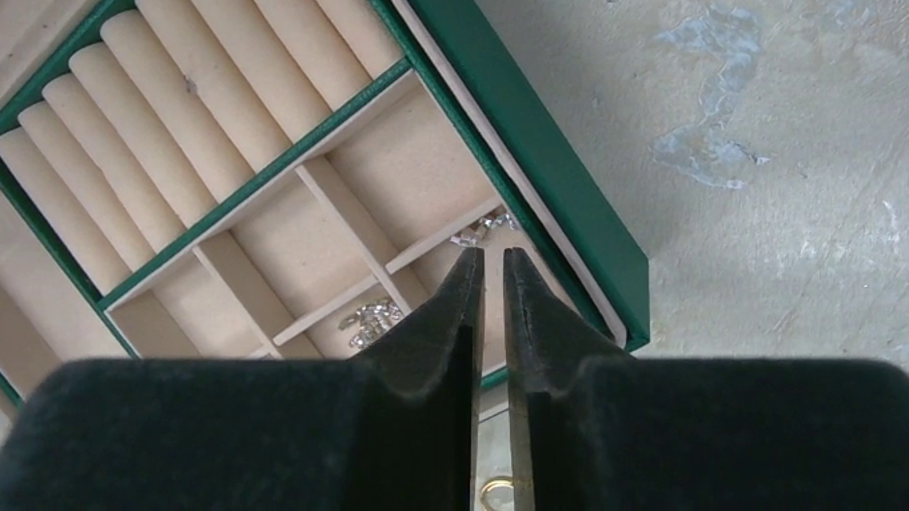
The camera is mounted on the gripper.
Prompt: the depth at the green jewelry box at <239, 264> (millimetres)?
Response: 191 mm.

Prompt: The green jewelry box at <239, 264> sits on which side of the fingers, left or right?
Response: Left.

